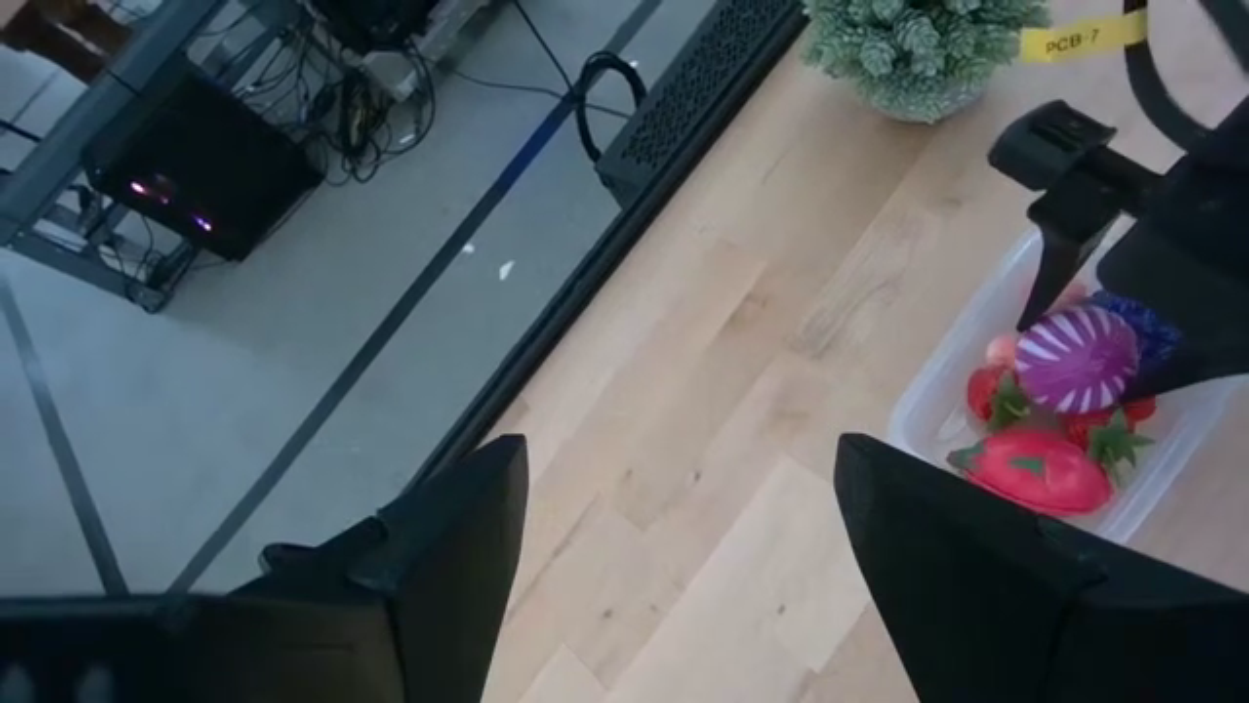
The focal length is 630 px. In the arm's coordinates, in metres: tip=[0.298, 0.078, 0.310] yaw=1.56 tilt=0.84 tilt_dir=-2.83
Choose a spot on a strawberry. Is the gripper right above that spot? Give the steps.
Strawberry: pixel (996, 397)
Spot straight below the gripper: (826, 598)
Offset right in the image ≈ 0.109 m
Offset up in the image ≈ 0.102 m
Image right, in the arm's axes = (cos(yaw), sin(yaw)) = (cos(1.56), sin(1.56)) = (0.011, 1.000)
Image up, in the arm's axes = (-sin(yaw), cos(yaw)) = (-1.000, 0.011)
Move = offset right · image right + offset up · image up = 0.109 · (0.011, 1.000) + 0.102 · (-1.000, 0.011) = (-0.101, 0.110) m
Target = tip + move = (0.298, 0.078) + (-0.101, 0.110) = (0.197, 0.188) m
Distance to move = √((-0.101)² + 0.110²) = 0.149 m
Lined up (within 0.02 m)? 0.149 ≥ 0.02, so no
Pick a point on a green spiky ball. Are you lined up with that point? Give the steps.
Green spiky ball: pixel (918, 49)
Spot straight below the gripper: (826, 598)
Offset right in the image ≈ 0.100 m
Offset up in the image ≈ 0.303 m
Image right, in the arm's axes = (cos(yaw), sin(yaw)) = (cos(1.56), sin(1.56)) = (0.011, 1.000)
Image up, in the arm's axes = (-sin(yaw), cos(yaw)) = (-1.000, 0.011)
Move = offset right · image right + offset up · image up = 0.100 · (0.011, 1.000) + 0.303 · (-1.000, 0.011) = (-0.302, 0.103) m
Target = tip + move = (0.298, 0.078) + (-0.302, 0.103) = (-0.004, 0.181) m
Distance to move = √((-0.302)² + 0.103²) = 0.319 m
Lined up (within 0.02 m)? 0.319 ≥ 0.02, so no
